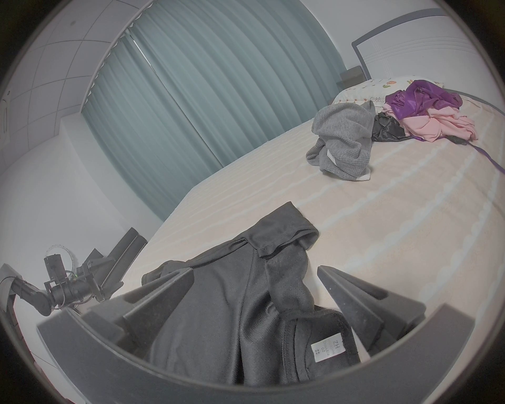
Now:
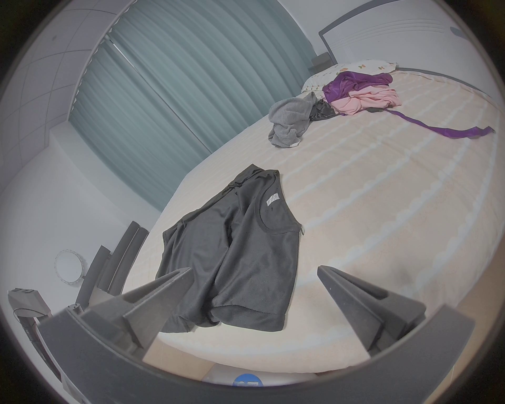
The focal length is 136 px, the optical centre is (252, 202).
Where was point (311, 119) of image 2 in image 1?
[373, 138]
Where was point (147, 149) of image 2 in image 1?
[155, 153]
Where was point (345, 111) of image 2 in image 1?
[423, 135]
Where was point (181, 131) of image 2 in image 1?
[192, 139]
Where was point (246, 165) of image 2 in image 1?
[274, 200]
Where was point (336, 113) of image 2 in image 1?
[407, 135]
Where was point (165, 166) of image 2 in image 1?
[172, 175]
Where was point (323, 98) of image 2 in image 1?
[386, 111]
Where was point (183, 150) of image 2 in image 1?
[192, 160]
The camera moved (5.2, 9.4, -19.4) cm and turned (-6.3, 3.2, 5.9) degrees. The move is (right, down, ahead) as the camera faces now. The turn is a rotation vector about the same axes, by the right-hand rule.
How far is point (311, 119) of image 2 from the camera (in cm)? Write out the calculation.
In image 1: (373, 138)
Lens distortion: too large to triangulate
Depth ≈ 45.4 cm
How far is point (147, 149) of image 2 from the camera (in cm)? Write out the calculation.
In image 1: (155, 153)
Lens distortion: too large to triangulate
Depth ≈ 153.9 cm
